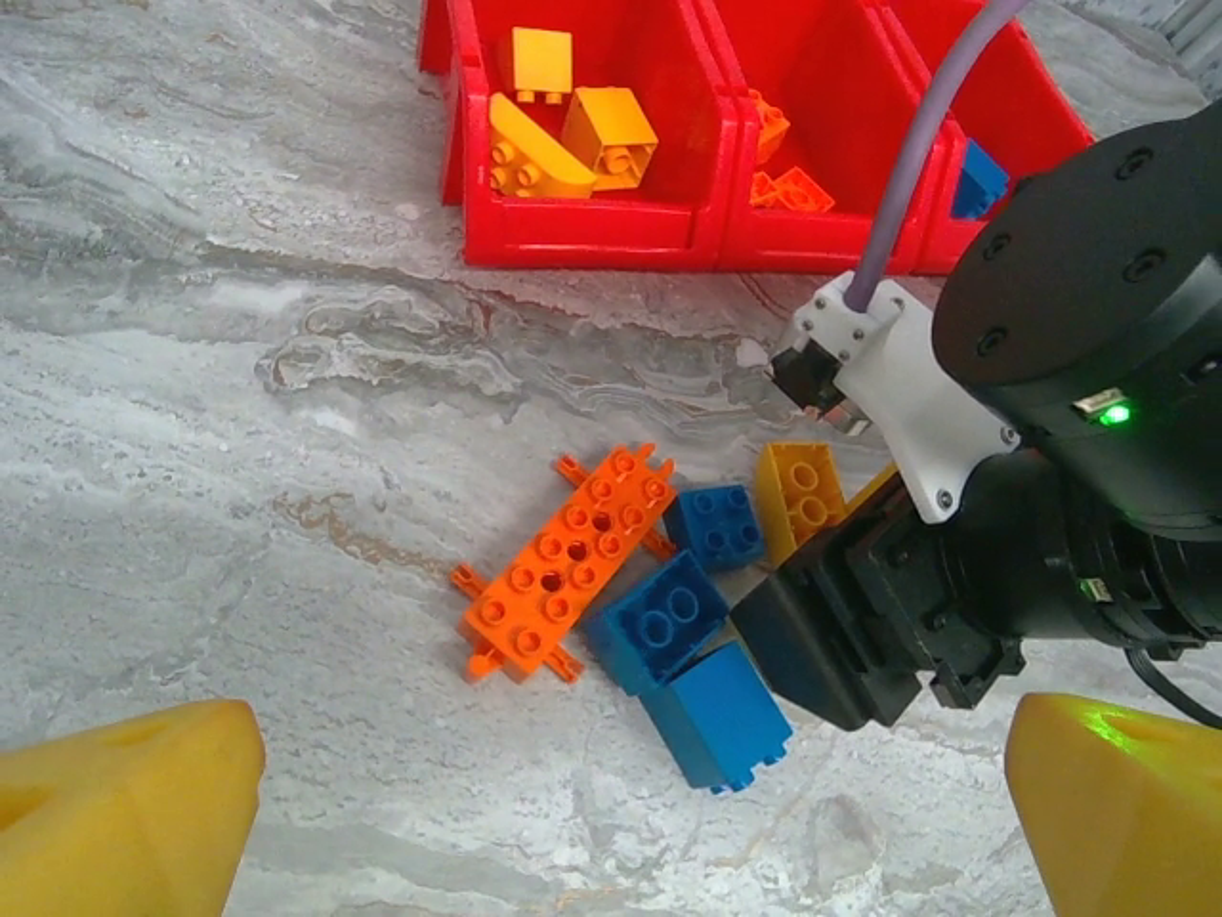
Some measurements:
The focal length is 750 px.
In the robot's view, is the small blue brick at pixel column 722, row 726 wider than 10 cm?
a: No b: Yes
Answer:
a: No
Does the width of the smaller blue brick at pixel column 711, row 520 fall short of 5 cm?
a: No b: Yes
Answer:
b: Yes
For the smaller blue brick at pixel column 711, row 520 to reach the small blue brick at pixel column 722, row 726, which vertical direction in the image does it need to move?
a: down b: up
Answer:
a: down
